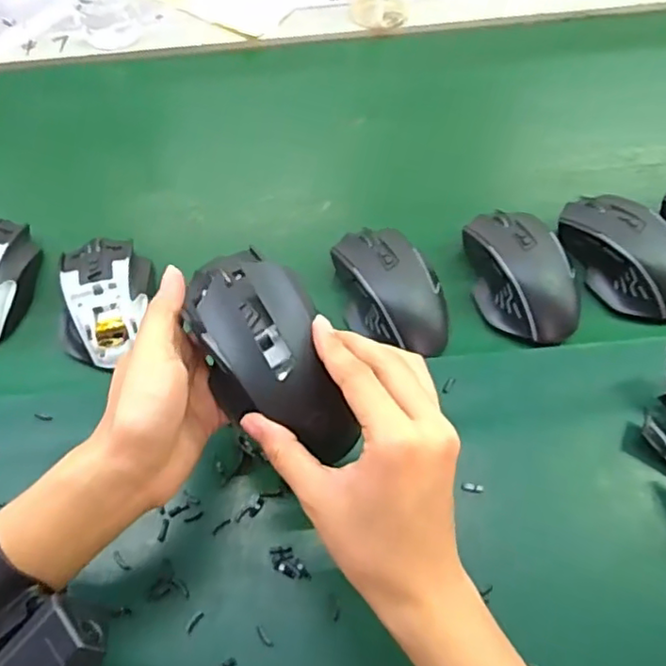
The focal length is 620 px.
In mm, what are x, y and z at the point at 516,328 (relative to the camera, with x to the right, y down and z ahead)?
(134, -3, 473)

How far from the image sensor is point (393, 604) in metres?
0.281

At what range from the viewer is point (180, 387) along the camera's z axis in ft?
0.993

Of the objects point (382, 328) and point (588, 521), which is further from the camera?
point (382, 328)

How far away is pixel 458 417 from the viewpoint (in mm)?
425

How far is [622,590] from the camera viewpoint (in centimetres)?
37.4

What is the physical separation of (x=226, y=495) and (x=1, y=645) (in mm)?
154

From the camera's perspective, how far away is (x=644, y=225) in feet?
1.597

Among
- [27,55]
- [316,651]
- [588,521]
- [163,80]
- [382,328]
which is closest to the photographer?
[316,651]

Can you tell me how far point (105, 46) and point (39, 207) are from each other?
0.247 meters

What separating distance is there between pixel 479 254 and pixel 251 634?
31.8cm

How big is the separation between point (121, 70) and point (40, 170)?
0.551ft

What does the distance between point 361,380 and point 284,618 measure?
0.162 metres

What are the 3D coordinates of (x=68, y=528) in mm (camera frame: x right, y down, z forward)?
(-125, 93, 279)

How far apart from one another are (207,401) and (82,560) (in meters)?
0.106

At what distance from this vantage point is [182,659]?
341mm

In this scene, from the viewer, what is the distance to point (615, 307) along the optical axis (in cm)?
49.1

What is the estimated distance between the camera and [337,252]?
48.4cm

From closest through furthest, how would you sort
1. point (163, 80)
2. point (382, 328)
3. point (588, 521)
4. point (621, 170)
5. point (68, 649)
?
point (68, 649)
point (588, 521)
point (382, 328)
point (621, 170)
point (163, 80)

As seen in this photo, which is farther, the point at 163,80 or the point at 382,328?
the point at 163,80

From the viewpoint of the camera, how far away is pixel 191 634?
349mm

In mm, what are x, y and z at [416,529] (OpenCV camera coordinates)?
(36, 87, 274)

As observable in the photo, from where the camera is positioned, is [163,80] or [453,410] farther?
[163,80]
